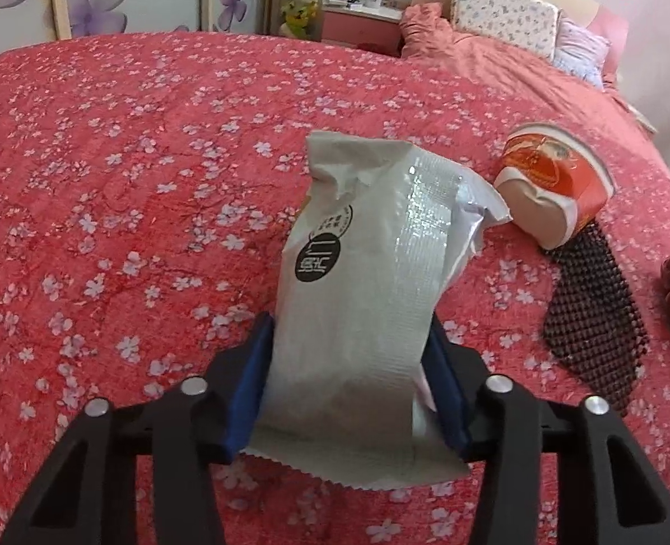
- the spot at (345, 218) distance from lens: 11 cm
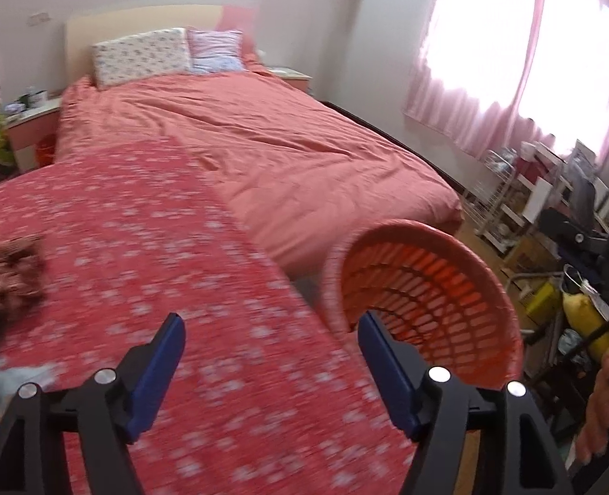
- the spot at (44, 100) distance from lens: 111 cm
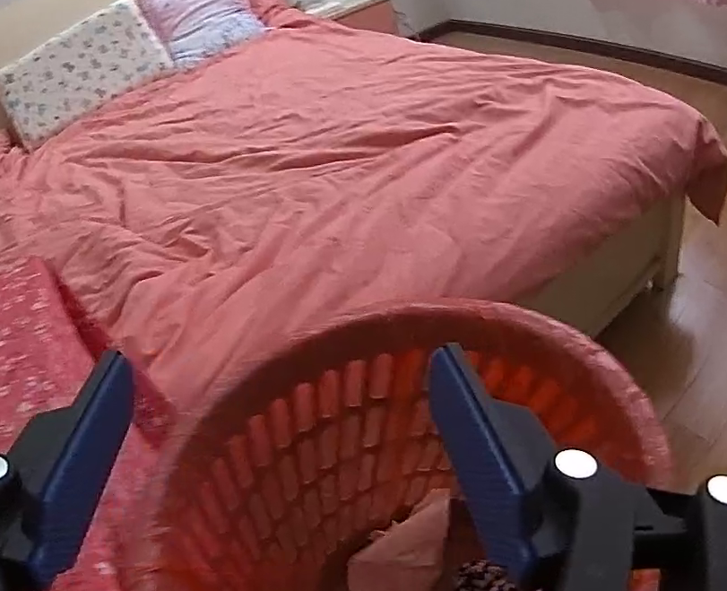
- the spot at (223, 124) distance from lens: 136 cm
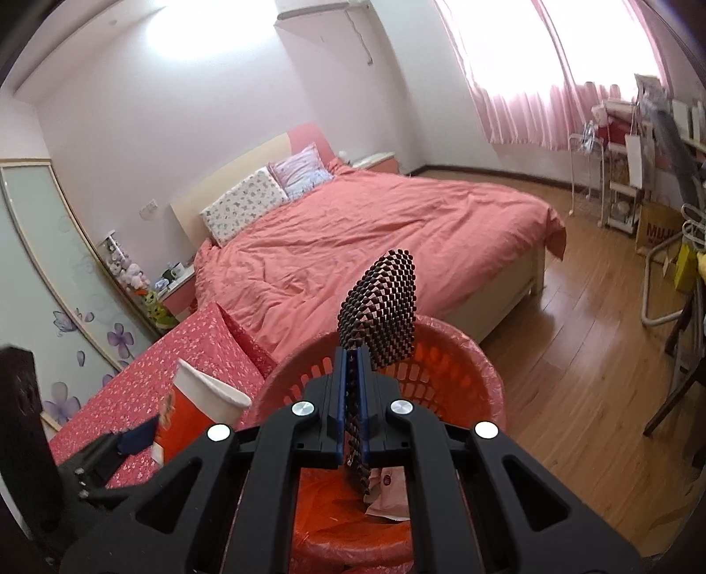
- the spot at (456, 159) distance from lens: 238 cm
